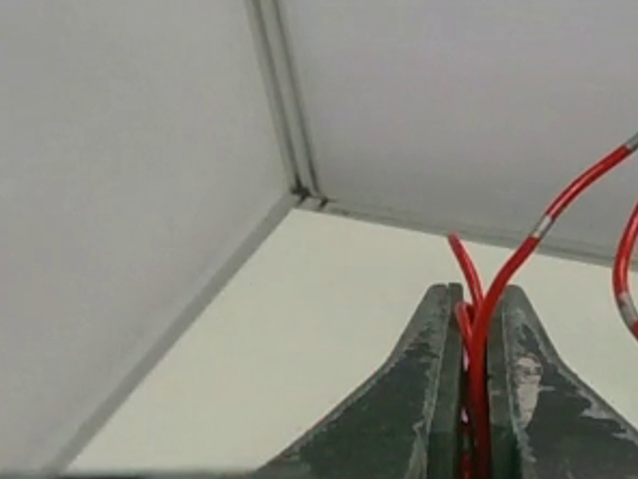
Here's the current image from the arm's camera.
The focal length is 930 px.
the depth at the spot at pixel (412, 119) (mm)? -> About 1052mm
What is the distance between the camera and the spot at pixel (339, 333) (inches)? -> About 37.2in
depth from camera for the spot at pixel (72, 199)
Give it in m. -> About 0.870m
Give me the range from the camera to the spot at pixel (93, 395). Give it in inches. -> About 37.2in
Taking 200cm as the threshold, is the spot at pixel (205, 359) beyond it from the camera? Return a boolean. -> False
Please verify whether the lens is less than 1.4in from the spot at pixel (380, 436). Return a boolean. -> False
